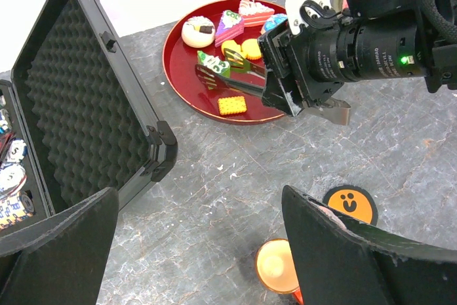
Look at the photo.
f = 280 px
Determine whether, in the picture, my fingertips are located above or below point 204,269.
above
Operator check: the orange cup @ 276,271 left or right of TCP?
right
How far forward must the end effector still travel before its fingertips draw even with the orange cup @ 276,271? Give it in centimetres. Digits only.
3.2
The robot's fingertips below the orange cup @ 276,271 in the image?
no
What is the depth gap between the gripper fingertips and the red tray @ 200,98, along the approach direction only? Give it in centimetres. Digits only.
33.2
